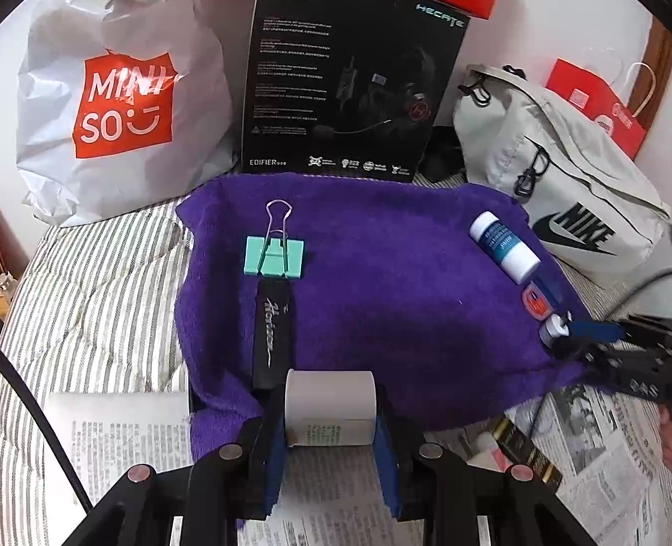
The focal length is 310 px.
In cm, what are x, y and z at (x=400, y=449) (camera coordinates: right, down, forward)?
(1.9, 4.9, 7.5)

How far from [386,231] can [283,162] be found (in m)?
0.14

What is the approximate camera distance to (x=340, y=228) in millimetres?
272

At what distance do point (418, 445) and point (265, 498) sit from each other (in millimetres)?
46

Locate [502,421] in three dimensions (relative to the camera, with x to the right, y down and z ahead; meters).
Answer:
(0.113, 0.095, 0.165)

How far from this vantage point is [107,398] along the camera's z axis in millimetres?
134

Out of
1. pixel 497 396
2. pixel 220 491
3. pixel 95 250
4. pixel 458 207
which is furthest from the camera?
pixel 458 207

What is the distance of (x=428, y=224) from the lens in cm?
30.2

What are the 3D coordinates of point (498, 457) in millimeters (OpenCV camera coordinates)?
(102, 109, 145)

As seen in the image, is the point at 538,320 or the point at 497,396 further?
the point at 538,320

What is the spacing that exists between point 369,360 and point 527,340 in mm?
150

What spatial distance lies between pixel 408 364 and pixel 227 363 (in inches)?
4.47

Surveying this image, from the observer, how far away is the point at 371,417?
0.10m

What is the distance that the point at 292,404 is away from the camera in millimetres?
96

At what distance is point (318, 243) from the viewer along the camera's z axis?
0.829ft

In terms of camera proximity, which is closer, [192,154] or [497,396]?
[497,396]

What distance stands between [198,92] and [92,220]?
0.16 metres

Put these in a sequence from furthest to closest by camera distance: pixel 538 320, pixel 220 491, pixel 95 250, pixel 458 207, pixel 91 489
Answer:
pixel 458 207
pixel 538 320
pixel 95 250
pixel 91 489
pixel 220 491

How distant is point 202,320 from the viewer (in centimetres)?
15.2

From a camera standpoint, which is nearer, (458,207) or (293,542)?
(293,542)

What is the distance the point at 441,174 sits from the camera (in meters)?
0.40

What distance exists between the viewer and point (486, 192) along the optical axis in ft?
1.06

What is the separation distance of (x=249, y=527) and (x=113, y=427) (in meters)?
0.09
